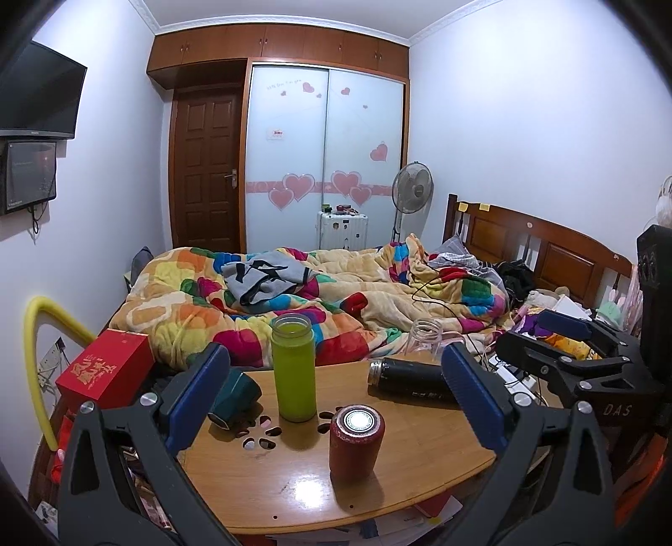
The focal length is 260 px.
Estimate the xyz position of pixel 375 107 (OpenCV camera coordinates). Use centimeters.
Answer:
(37.8, -159.1, 212.4)

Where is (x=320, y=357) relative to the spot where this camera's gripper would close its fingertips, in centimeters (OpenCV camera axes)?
(-4.4, 20.6, 56.5)

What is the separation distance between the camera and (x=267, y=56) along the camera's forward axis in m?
1.673

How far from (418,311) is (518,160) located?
45.93 inches

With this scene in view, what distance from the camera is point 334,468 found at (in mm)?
260

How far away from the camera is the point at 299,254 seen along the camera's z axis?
4.590 ft

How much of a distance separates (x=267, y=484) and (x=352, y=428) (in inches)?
6.73

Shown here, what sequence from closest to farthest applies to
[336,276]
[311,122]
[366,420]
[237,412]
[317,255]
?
[366,420], [237,412], [336,276], [317,255], [311,122]

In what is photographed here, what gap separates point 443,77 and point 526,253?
161.3cm

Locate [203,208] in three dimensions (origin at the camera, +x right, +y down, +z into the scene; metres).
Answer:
(-1.498, -0.712, 2.567)

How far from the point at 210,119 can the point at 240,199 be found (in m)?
1.178

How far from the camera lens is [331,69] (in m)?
1.884

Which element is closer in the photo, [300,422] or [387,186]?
[300,422]

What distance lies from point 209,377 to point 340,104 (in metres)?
2.523

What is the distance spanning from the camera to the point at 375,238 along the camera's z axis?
2.583 m

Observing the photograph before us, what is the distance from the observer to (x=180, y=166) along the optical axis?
232.8 centimetres

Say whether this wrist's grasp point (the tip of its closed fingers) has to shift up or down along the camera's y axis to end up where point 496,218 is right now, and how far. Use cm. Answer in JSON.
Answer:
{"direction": "up", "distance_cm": 37.0}

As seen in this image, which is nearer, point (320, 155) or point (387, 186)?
point (320, 155)

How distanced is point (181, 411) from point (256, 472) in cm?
31.5

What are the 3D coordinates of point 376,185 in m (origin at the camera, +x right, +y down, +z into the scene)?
(0.390, -0.843, 2.416)

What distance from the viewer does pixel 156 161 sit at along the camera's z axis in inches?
81.83

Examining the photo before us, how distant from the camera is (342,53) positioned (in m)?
1.817

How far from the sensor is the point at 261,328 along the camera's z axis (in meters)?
0.693

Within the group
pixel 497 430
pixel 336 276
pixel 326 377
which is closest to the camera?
pixel 497 430

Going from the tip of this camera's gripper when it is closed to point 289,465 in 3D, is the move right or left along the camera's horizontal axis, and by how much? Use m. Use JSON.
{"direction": "left", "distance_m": 0.068}

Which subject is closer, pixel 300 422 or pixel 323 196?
pixel 300 422

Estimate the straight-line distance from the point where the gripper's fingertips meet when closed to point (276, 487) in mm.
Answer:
300
